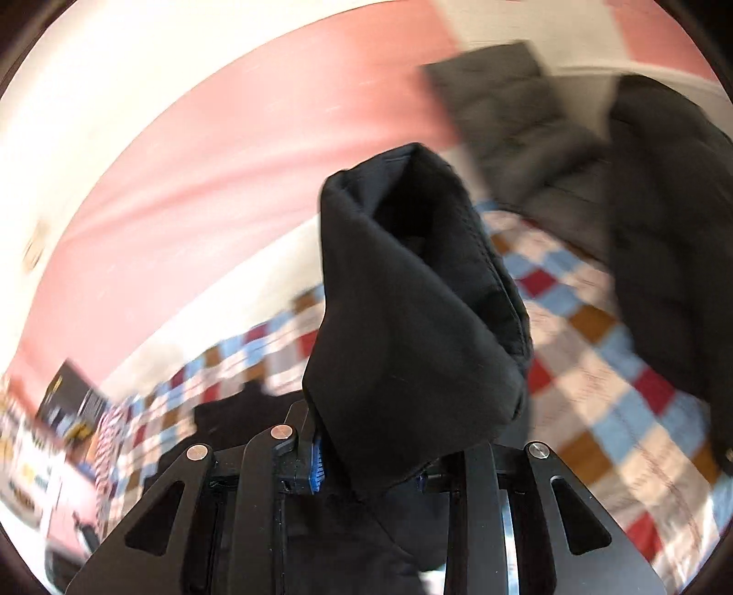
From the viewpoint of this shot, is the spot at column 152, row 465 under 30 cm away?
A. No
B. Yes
A.
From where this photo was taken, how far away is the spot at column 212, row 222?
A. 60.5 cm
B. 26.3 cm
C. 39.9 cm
A.
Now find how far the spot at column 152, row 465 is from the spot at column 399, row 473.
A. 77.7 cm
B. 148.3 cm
A.
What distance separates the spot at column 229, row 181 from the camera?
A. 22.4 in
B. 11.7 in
A.
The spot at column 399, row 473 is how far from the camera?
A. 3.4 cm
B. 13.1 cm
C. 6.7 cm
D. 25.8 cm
C.
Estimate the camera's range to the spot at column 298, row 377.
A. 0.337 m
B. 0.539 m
B.
